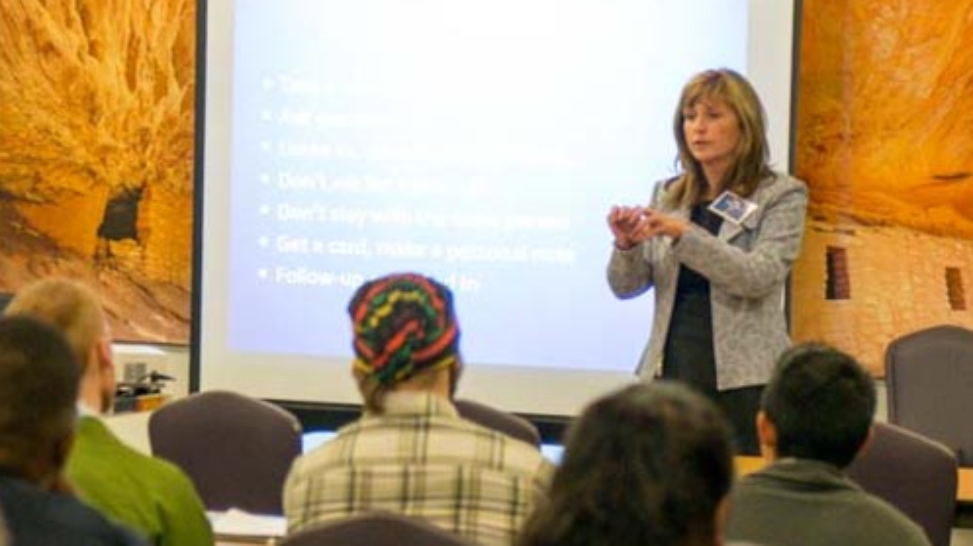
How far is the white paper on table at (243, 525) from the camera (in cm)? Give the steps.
Edges: (210, 523), (287, 529)
True span ≈ 17.3 cm
Span in the image = √((287 - 210)² + (529 - 523)²) = 77 px
Focal length ≈ 2580 px
Distance = focal length × true span / span in the image = 2580 × 17.3 / 77 = 579.7 cm
